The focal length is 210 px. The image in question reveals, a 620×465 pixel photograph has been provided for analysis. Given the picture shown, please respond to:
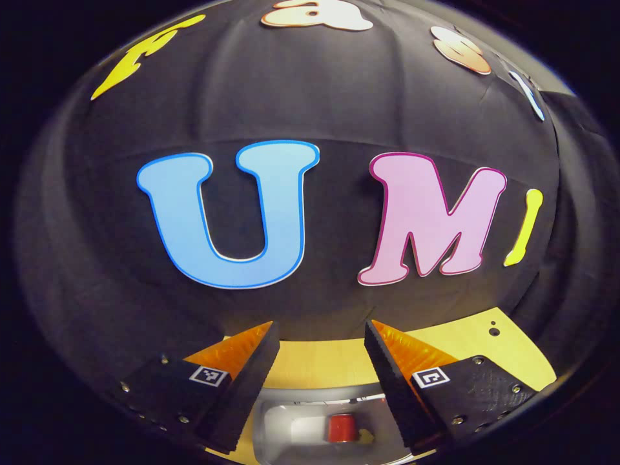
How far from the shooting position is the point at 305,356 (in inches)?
21.32

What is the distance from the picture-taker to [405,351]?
90mm

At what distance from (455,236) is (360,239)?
23.0 centimetres

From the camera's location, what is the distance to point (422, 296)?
0.468m

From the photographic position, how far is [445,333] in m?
0.544

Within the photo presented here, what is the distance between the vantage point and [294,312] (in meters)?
0.478

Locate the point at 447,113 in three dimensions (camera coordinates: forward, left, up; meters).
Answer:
(0.269, -0.260, 0.267)

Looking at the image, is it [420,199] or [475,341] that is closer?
[420,199]

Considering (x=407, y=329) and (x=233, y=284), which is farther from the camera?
(x=407, y=329)

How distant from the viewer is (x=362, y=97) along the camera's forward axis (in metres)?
0.263

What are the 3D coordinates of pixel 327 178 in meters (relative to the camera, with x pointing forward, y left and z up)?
(0.326, -0.028, 0.100)

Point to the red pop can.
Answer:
(342, 427)

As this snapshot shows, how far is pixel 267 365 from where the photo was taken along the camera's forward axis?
10.7cm

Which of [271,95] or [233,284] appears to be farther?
[233,284]

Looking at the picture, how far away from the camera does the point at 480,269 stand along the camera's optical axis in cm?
42.9

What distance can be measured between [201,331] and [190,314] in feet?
0.333

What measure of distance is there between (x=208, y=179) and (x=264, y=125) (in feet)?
0.442

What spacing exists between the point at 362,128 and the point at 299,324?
53.4cm
